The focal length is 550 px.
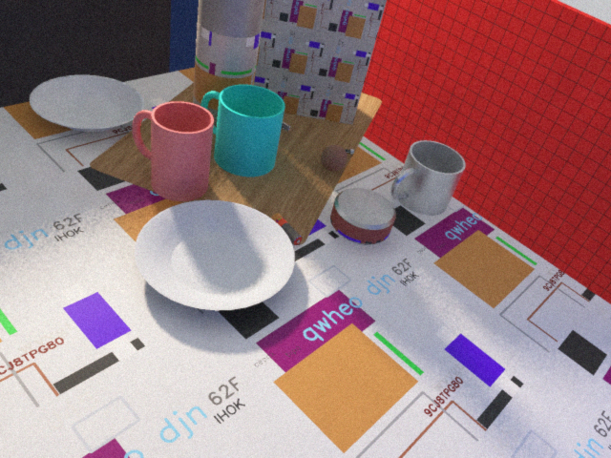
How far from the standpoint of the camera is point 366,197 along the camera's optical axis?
2.445 feet

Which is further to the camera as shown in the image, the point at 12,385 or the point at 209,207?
the point at 209,207

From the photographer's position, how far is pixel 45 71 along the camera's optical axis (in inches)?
43.28

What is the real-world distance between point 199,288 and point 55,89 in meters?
0.427

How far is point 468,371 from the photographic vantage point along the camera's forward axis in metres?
0.598

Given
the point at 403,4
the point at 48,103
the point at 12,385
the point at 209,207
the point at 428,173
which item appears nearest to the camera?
the point at 12,385

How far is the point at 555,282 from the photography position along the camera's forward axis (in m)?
0.738

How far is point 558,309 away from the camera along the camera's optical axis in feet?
2.293

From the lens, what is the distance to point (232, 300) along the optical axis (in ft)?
1.966

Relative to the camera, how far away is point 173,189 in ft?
2.324

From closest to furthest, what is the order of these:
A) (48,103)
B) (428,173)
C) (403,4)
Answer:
(428,173)
(48,103)
(403,4)

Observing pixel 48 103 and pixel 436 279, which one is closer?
pixel 436 279

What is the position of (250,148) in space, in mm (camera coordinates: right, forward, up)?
(-74, 756, 110)

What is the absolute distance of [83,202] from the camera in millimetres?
689

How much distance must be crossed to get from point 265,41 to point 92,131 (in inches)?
11.38

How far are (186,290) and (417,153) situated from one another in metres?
0.407

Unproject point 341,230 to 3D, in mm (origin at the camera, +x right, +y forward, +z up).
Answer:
(47, 720, -2)

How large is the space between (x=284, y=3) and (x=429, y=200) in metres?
0.361

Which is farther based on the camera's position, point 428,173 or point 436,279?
point 428,173

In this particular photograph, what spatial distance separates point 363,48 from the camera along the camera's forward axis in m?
0.862

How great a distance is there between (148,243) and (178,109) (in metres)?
0.185

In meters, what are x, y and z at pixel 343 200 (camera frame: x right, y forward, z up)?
(0.050, 0.729, 0.037)

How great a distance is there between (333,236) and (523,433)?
32.5cm
